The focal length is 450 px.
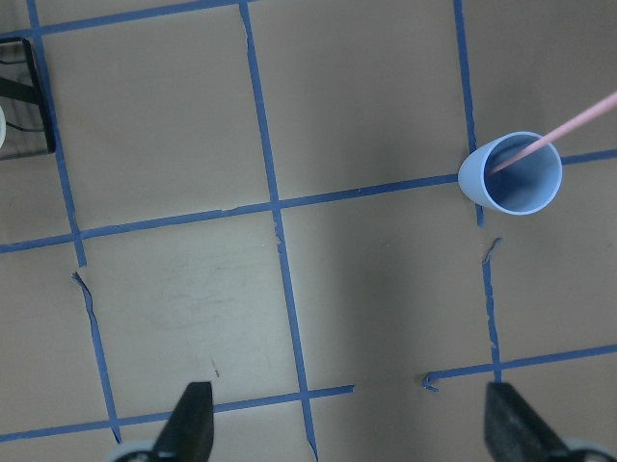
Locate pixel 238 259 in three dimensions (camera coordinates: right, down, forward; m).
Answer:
(-0.087, 0.032, 0.536)

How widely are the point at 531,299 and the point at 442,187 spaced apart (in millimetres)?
177

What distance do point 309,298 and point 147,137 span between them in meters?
0.270

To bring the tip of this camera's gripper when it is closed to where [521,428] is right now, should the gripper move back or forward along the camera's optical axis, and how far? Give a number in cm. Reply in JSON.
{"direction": "back", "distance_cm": 4.0}

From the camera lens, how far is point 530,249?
53.7 cm

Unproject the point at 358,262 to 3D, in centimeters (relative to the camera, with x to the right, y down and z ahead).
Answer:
(5.7, 3.5, 53.8)

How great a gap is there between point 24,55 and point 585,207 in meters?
0.675

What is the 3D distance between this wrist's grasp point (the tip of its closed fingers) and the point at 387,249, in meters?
0.386

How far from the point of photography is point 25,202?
0.528 metres

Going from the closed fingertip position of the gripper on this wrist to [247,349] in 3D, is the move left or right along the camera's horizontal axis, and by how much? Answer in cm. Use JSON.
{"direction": "left", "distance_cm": 9.1}

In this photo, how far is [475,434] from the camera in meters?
0.560

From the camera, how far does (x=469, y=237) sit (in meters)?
0.535

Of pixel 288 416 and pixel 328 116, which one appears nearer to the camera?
pixel 328 116

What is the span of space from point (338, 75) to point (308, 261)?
8.66 inches

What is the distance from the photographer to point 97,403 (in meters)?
0.554

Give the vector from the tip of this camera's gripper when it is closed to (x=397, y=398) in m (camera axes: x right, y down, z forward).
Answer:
(0.095, 0.149, 0.395)

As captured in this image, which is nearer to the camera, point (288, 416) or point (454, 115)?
point (454, 115)

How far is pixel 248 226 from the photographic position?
1.747ft

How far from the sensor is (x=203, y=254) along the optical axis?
0.536 meters

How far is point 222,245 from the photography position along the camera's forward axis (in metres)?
0.535

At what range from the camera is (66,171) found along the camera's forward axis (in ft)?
1.723

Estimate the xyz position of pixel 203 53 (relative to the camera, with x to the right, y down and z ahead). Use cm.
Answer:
(-12.3, -20.6, 51.2)

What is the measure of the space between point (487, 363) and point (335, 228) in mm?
252

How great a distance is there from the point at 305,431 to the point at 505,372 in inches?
10.20
